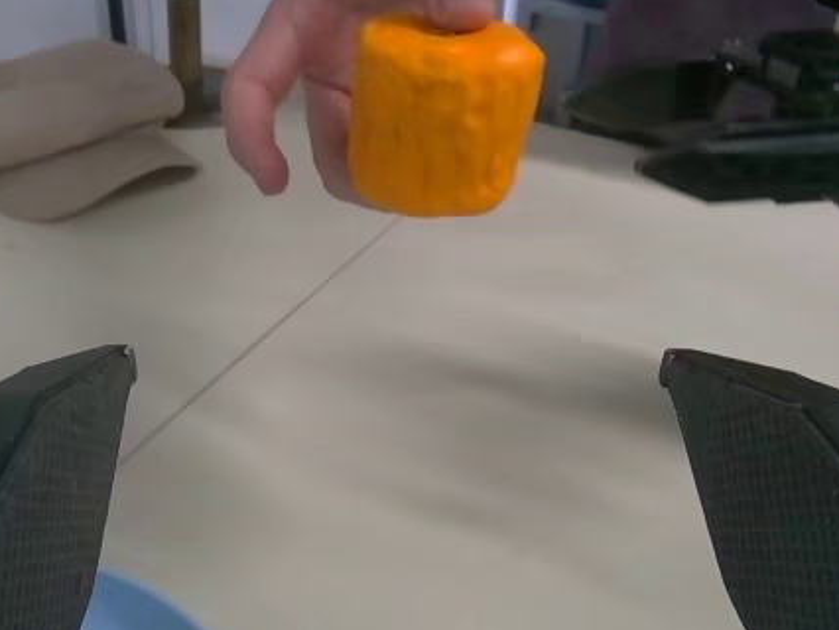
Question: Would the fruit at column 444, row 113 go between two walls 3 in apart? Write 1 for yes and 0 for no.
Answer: 1

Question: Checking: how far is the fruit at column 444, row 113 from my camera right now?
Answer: Around 22.2 cm.

